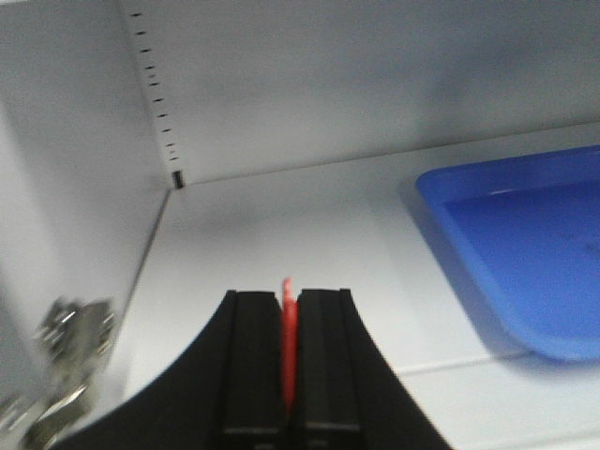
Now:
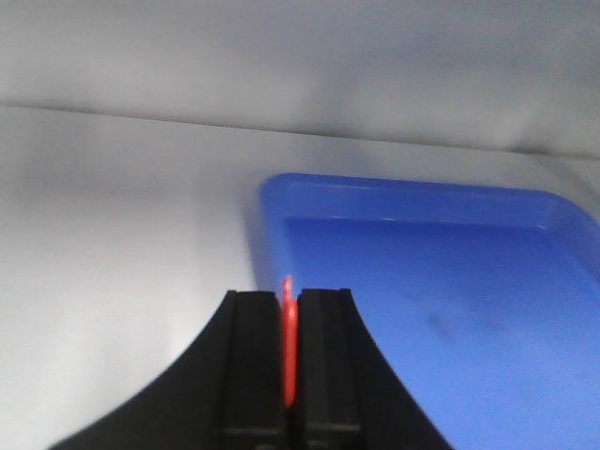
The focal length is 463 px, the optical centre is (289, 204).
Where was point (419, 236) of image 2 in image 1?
[566, 194]
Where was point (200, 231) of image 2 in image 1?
[378, 225]
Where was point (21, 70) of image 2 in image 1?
[234, 156]
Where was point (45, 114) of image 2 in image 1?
[254, 181]
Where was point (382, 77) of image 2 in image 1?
[499, 82]
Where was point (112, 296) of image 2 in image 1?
[332, 270]
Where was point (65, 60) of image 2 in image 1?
[260, 141]
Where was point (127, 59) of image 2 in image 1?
[298, 129]
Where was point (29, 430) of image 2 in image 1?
hidden
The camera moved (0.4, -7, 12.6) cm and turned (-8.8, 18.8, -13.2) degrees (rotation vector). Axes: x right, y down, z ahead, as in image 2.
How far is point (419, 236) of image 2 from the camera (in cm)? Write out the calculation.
Same point in image 1: (566, 194)
Lens distortion: small
With the camera's turn undone = (566, 194) rotated by (8.8, -18.8, 13.2) degrees = (393, 168)
Disparity in y = 168 − 236 = -68 px
Pixels from centre = 168 − 204 = -36 px
Depth = (focal length × move down − pixels from centre × move ahead) / disparity = (463 × (-7) − (-36) × 12.6) / (-68) = (-3241 − (-453.6)) / (-68) = -2787.4 / (-68) = 41.0 cm
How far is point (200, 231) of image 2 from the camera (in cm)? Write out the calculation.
Same point in image 1: (378, 225)
Lens distortion: small
With the camera's turn undone = (378, 225) rotated by (8.8, -18.8, 13.2) degrees = (227, 156)
Disparity in y = 156 − 231 = -75 px
Pixels from centre = 156 − 204 = -48 px
Depth = (focal length × move down − pixels from centre × move ahead) / disparity = (463 × (-7) − (-48) × 12.6) / (-75) = (-3241 − (-604.8)) / (-75) = -2636.2 / (-75) = 35.1 cm
